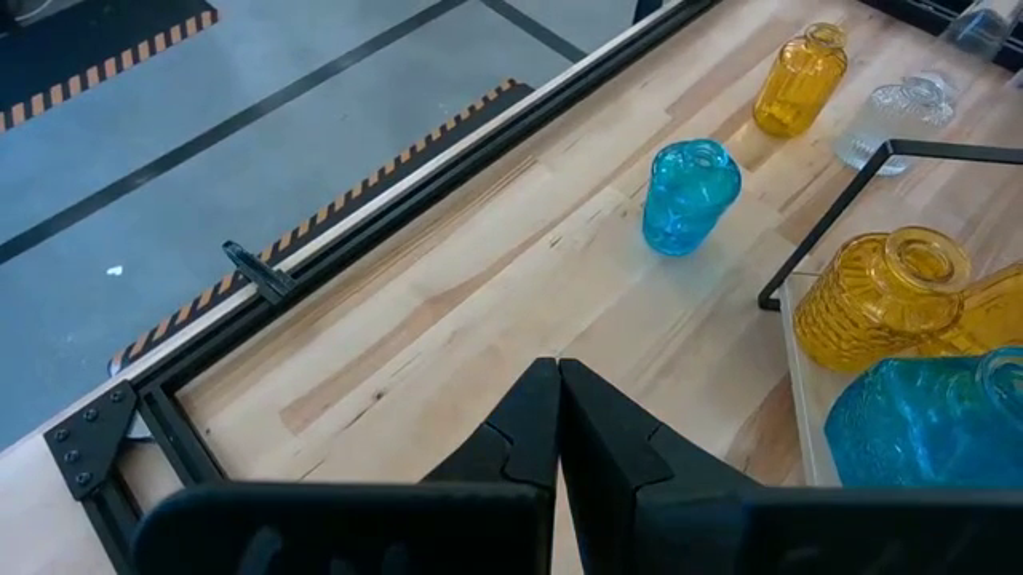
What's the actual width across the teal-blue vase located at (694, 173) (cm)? About 6 centimeters.
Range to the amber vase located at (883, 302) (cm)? Roughly 29 centimeters.
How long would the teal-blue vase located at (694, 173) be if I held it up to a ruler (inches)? 4 inches or so.
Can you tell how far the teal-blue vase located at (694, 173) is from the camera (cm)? About 39 centimeters from the camera.
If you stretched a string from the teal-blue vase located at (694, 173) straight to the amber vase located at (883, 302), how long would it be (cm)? Best guess: 15 centimeters.
